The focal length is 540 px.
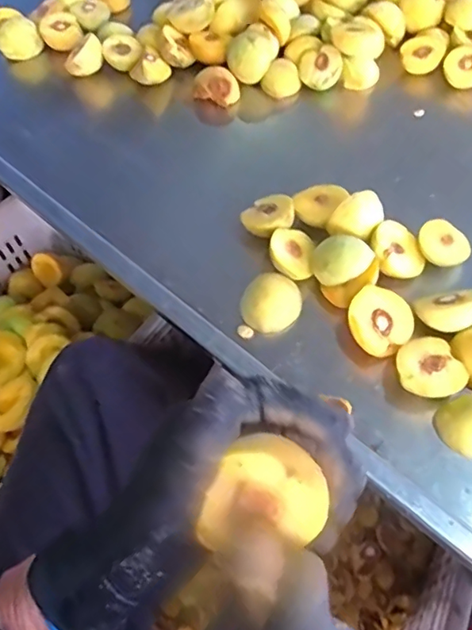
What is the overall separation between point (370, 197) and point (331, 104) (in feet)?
0.860

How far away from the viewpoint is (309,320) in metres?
0.563

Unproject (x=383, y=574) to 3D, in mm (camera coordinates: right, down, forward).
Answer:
(197, 346, 714)

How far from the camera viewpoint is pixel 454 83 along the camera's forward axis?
29.51 inches

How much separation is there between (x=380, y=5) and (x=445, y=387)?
1.977 ft

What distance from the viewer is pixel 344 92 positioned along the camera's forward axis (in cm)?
77.9

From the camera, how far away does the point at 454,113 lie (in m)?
0.730

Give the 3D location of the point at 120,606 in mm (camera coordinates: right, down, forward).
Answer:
(-53, 136, 258)

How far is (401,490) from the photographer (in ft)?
1.355

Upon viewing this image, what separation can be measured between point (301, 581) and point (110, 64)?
2.614 ft

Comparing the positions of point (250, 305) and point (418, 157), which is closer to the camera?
point (250, 305)

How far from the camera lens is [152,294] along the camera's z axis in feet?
1.759

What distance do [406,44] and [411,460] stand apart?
2.021ft

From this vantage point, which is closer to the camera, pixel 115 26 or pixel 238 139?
pixel 238 139

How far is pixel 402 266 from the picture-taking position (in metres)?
0.561

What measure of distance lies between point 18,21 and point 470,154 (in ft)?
2.349

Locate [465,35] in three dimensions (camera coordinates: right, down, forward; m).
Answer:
(0.336, -0.409, 0.762)

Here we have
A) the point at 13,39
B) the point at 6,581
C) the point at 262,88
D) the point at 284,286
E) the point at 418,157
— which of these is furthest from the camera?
the point at 13,39

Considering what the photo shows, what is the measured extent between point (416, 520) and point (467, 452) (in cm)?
10.0

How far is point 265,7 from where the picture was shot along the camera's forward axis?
0.775m

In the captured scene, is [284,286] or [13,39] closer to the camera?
[284,286]

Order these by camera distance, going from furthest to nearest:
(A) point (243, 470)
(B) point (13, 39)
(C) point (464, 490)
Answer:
1. (B) point (13, 39)
2. (C) point (464, 490)
3. (A) point (243, 470)

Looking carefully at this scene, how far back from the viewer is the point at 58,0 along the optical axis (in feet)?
2.904
